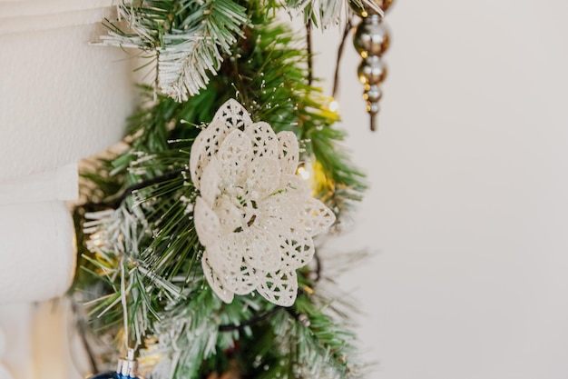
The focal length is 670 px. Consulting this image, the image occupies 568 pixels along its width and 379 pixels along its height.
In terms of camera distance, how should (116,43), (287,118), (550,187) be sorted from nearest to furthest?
(116,43) → (287,118) → (550,187)

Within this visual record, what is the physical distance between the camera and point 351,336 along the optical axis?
1.75 ft

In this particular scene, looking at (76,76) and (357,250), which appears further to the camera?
(357,250)

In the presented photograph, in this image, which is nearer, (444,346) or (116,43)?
(116,43)

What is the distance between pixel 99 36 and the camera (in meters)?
0.44

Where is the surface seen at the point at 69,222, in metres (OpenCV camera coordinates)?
(-0.15, 0.02, 0.46)

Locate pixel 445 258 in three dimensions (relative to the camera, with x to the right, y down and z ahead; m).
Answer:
(0.21, 0.09, 0.85)

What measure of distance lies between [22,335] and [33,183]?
5.3 inches

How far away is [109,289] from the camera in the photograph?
57 cm

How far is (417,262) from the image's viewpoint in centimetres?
86

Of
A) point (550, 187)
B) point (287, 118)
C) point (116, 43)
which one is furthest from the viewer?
point (550, 187)

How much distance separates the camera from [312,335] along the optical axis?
0.52 meters

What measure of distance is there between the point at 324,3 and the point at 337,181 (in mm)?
193

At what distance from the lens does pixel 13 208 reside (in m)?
0.44

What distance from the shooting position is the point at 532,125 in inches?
31.6

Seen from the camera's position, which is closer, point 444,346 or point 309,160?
point 309,160

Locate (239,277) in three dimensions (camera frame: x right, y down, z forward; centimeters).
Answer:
(-3, 6, 43)

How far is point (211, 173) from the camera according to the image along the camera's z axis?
410 mm

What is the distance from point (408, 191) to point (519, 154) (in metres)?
0.14

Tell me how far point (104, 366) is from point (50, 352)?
0.10 m

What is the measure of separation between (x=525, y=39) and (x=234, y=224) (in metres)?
0.52

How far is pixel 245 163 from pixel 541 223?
51 centimetres

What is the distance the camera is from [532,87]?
80 centimetres
